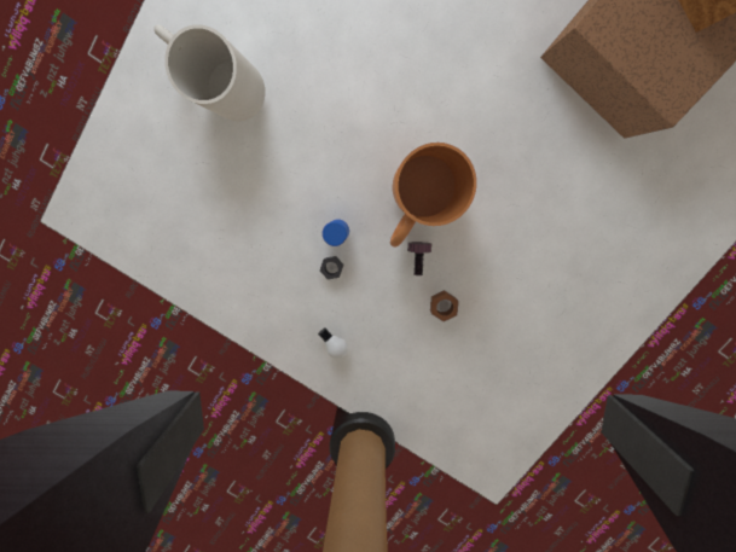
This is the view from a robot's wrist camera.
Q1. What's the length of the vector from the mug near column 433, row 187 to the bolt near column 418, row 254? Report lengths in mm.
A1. Around 80 mm

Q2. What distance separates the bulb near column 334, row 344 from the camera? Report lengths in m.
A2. Around 0.48 m

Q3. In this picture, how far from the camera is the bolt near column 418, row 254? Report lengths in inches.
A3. Around 18 in

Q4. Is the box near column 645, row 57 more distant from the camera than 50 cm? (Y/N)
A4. N

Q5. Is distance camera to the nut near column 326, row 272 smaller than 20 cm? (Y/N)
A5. N

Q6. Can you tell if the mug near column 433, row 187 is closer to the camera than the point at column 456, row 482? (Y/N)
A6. Y

